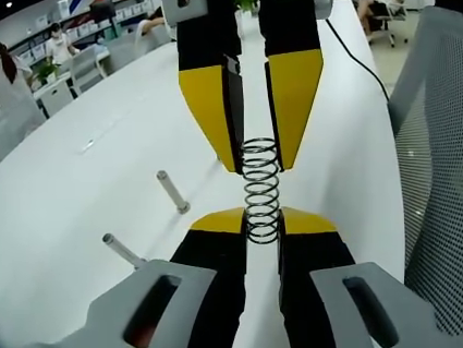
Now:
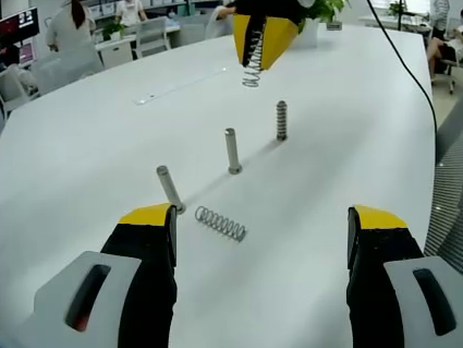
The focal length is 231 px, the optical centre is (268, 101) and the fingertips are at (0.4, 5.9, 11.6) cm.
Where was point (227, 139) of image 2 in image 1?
[162, 182]
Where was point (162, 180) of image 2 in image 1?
[113, 247]
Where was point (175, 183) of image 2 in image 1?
[128, 243]
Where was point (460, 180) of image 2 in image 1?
[425, 155]
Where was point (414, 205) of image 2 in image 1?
[385, 197]
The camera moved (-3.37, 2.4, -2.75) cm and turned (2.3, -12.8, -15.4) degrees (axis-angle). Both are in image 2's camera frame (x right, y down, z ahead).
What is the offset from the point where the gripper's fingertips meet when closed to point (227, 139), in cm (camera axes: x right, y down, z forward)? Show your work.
In image 1: (162, 182)
Lens distortion: too large to triangulate
Depth by eye ≈ 25.2 cm
Right of the camera = (x − centre x) × depth ÷ focal length = (227 − 268) × 25.2 ÷ 231 = -4.5 cm
Down from the camera = (y − centre y) × depth ÷ focal length = (139 − 101) × 25.2 ÷ 231 = 4.1 cm
From the fingertips = (right, down, depth) − fingertips = (-4.5, 4.1, 25.2) − (0.4, 5.9, 11.6) = (-4.9, -1.8, 13.6) cm
Would closing now pinch that exact spot? no
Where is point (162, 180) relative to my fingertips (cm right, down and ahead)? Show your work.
In image 1: (113, 247)
Lens distortion: too large to triangulate
Depth by eye ≈ 19.0 cm
Right of the camera ≈ -9.8 cm
Down from the camera ≈ 7.3 cm
From the fingertips = (right, down, depth) − fingertips = (-9.8, 7.3, 19.0) − (0.4, 5.9, 11.6) = (-10.2, 1.4, 7.4) cm
Would closing now pinch that exact spot? no
